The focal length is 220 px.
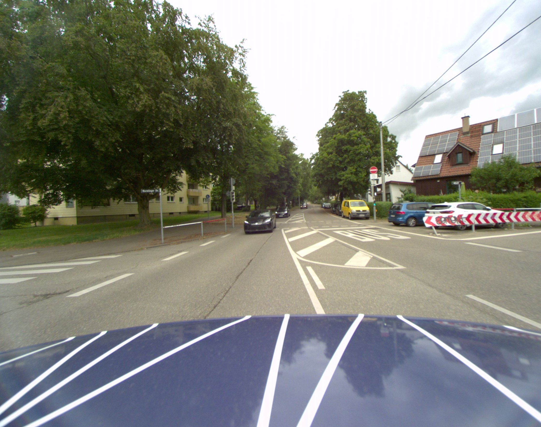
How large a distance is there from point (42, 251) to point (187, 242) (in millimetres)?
7133

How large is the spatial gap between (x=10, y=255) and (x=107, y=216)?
53.4 feet

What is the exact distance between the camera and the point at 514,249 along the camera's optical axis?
6.50m

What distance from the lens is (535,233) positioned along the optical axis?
30.3 feet

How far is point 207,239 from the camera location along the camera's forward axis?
13.8 meters

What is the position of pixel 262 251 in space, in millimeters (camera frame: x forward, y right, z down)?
(8727, -267, 1477)

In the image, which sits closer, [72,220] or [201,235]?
[201,235]

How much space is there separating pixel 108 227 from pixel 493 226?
98.6 feet

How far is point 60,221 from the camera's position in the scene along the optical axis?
25647 mm

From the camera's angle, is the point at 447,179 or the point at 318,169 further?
the point at 318,169

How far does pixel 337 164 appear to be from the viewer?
98.3 ft

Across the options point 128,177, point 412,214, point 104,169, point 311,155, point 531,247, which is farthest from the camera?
point 311,155

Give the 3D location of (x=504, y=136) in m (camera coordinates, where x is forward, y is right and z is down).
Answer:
(18.20, 21.58, -7.09)

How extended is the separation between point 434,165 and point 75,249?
2957 centimetres

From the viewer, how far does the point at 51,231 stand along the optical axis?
20.6 meters

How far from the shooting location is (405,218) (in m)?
13.3

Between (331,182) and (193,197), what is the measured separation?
25.1m

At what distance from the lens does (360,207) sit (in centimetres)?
2064

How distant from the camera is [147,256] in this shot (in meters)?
9.84

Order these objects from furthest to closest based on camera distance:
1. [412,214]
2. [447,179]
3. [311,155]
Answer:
[311,155] → [447,179] → [412,214]

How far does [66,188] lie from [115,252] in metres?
10.1

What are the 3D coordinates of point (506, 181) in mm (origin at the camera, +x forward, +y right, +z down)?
(14804, 17516, -2356)

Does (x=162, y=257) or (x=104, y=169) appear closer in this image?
(x=162, y=257)
